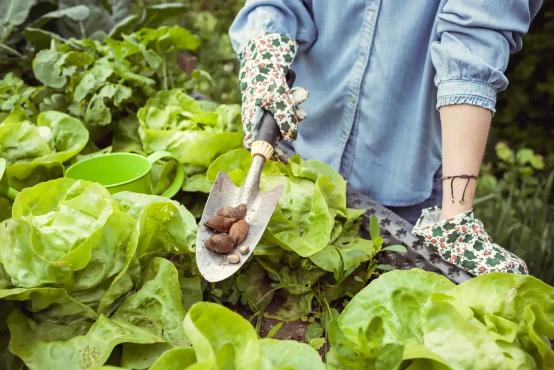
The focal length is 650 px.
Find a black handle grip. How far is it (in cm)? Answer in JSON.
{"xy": [270, 121], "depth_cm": 91.6}
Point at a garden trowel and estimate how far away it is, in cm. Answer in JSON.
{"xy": [237, 198], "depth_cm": 88.5}
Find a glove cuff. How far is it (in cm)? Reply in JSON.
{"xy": [271, 50], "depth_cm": 96.8}
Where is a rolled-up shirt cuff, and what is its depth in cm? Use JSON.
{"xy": [466, 93], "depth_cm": 88.2}
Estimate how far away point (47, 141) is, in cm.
98.2
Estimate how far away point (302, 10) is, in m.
1.028
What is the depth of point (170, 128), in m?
1.136
